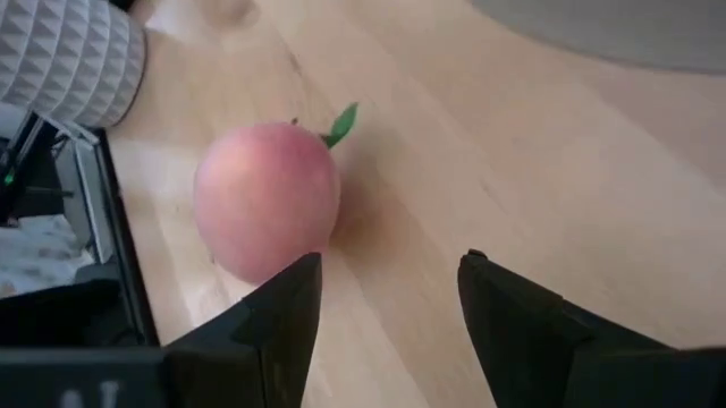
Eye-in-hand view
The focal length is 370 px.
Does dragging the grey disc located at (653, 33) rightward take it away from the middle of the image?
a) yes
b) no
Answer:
a
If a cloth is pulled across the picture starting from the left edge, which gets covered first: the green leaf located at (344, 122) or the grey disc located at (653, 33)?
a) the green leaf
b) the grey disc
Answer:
a
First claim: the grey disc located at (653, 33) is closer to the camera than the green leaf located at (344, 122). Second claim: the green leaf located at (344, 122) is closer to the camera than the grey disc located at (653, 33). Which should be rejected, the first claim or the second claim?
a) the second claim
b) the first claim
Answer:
a
